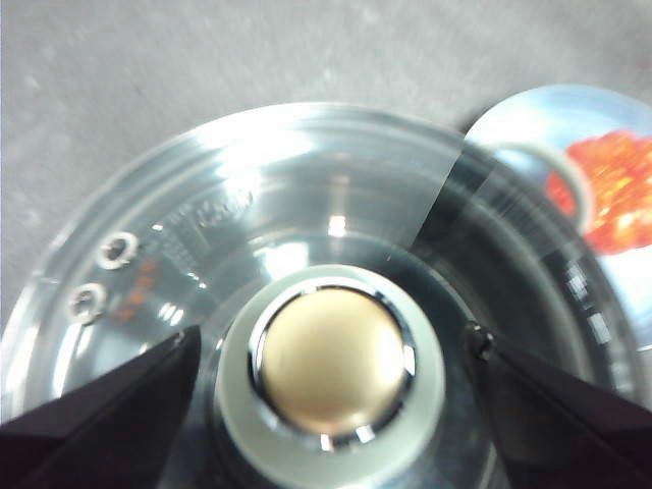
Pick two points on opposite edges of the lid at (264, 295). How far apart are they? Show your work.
Actual size ~ 23.7 cm
Edges: (21, 295), (612, 295)
Apparent size = 612 - 21 = 591 px
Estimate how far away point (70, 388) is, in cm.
19.1
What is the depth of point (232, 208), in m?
0.22
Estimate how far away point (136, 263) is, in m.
0.20
